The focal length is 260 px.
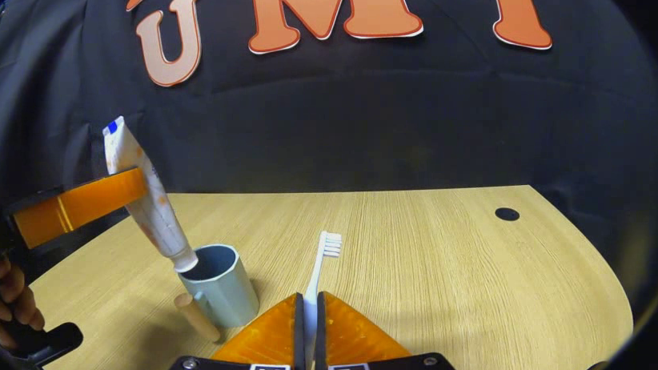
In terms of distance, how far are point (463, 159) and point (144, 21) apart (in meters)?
0.964

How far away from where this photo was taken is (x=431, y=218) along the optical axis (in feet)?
1.427

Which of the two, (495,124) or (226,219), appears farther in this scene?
(226,219)

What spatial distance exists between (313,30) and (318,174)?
0.358 m

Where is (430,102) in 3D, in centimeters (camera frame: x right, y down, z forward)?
(19.4, -17.4, 43.6)

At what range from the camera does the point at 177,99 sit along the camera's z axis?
57.9 centimetres

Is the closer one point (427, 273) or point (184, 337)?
point (184, 337)

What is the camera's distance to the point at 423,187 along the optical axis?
54.4 centimetres

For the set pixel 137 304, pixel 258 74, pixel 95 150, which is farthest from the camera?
pixel 95 150

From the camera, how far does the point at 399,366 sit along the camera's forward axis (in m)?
0.064

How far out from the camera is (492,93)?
1.250ft

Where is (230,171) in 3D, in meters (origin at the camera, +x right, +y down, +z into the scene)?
(-0.267, -0.041, 0.659)

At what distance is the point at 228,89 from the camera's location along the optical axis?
1.734ft

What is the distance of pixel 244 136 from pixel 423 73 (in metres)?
0.431

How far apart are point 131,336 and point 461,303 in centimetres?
42.7

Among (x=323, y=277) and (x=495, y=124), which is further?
(x=495, y=124)

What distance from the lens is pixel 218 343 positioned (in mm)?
220

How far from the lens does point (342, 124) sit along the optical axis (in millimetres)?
511

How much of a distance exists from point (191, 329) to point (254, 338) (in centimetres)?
23.8

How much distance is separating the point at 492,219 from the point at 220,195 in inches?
26.22

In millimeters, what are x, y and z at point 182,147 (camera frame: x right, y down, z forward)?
(-429, -126, 659)

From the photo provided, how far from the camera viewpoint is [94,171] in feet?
2.168

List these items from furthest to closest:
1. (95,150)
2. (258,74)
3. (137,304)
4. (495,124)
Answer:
(95,150) → (258,74) → (495,124) → (137,304)
